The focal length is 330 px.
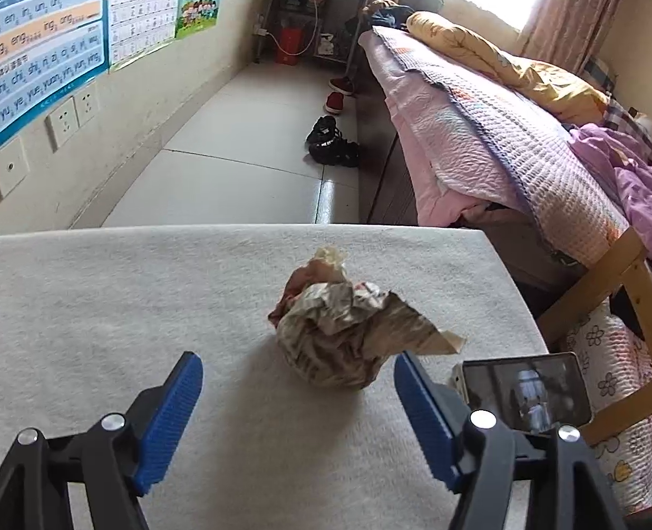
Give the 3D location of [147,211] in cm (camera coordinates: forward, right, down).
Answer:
(80.8, -50.0, -15.6)

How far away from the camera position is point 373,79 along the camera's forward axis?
1.119 m

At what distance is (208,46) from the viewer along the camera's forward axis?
3.625 feet

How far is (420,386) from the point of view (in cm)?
9.1

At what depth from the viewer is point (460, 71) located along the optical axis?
0.919 m

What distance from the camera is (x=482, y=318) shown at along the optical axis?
0.241 metres

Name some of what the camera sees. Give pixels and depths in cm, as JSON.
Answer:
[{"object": "grey-white cloth-covered table", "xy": [91, 321], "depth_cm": 15.8}]

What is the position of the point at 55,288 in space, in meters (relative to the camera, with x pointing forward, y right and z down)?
(0.161, -0.180, 0.015)

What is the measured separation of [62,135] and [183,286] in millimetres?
616

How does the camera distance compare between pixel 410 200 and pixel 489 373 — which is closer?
pixel 489 373

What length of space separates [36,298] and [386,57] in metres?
1.228

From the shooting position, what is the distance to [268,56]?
1.865 metres

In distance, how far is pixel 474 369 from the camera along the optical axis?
0.196 m

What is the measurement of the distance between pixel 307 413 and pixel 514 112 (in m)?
0.955

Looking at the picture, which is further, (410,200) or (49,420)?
(410,200)

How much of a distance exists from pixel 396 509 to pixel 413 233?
0.730ft

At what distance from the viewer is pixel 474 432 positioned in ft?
0.223
